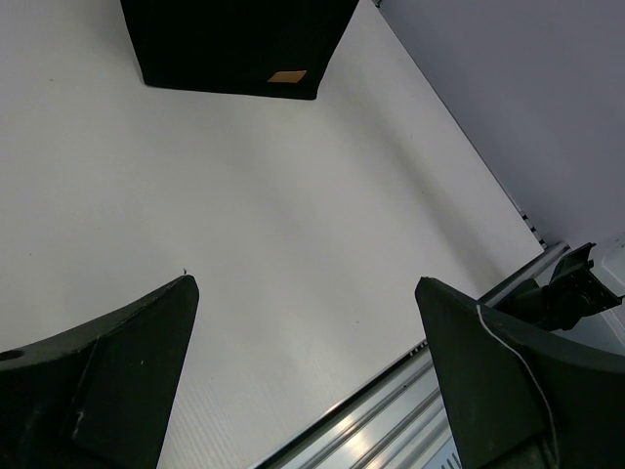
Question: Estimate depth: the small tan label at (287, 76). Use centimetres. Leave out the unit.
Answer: 53

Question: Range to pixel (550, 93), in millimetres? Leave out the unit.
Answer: 735

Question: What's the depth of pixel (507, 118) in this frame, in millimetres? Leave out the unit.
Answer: 804

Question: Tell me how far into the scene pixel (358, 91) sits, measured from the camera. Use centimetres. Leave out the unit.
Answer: 66

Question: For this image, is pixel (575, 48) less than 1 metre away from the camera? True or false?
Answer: True

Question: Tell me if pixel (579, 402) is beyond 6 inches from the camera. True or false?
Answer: False

